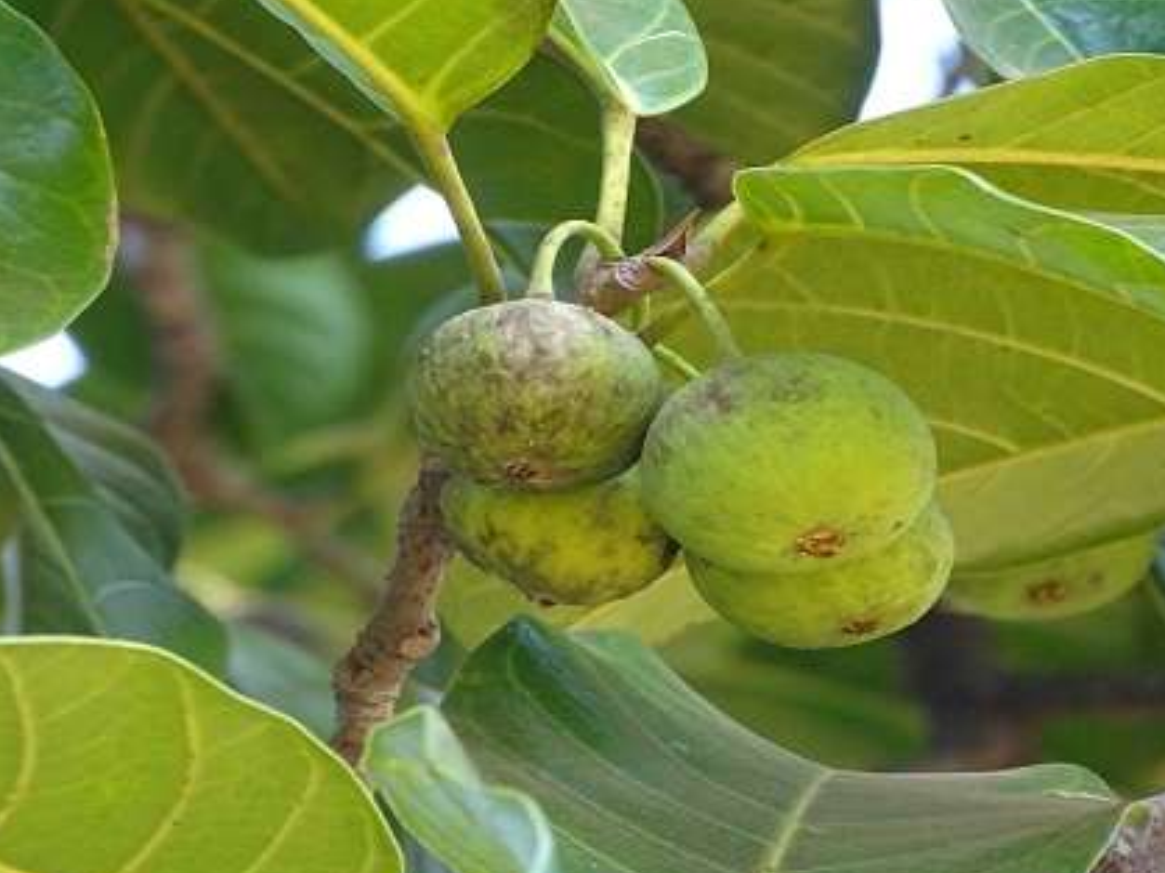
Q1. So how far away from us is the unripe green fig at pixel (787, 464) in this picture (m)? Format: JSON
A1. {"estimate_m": 0.603}

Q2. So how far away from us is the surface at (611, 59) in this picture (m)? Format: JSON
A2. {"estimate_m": 0.660}

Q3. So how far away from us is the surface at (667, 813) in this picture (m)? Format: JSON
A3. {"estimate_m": 0.655}

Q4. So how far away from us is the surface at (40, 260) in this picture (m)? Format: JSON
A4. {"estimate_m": 0.634}

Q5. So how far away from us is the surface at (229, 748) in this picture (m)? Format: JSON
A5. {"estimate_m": 0.597}

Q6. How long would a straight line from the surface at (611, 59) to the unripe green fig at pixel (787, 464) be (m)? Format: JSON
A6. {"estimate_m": 0.082}

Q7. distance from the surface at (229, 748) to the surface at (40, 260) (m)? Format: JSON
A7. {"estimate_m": 0.076}

